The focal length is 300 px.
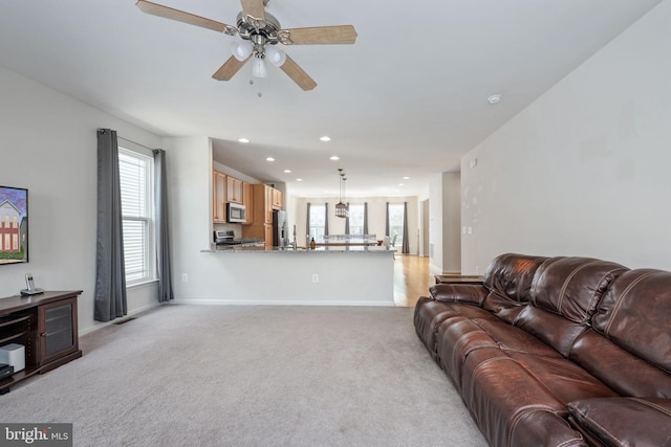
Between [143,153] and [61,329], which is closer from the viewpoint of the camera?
[61,329]

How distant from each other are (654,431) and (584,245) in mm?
2040

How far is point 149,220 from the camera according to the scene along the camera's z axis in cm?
437

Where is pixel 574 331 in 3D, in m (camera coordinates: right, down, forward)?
(1.43, 0.65, 1.78)

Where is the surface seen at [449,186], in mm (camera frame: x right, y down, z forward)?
(2823, -911, 7348)

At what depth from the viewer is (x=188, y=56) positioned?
7.72 ft

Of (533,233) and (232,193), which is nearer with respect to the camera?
(533,233)

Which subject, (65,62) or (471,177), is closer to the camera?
(65,62)

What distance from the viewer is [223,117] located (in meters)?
3.67

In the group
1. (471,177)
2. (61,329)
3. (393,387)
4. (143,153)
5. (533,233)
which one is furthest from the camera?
(471,177)

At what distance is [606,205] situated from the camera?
2287 millimetres

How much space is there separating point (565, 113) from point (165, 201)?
4.99 metres

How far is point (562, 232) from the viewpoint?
2.79 m

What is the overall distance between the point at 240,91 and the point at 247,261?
260cm

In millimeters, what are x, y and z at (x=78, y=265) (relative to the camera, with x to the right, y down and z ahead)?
(-2817, 459, 3240)

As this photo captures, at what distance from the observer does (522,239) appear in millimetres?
3484

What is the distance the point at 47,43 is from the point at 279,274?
351 centimetres

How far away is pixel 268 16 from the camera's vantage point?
1.64 m

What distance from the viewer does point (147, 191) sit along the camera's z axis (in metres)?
4.35

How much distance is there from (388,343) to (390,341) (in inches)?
2.6

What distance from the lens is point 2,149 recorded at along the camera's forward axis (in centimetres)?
257

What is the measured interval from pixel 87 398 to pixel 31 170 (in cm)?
219

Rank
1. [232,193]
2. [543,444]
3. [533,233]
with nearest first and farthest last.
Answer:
1. [543,444]
2. [533,233]
3. [232,193]
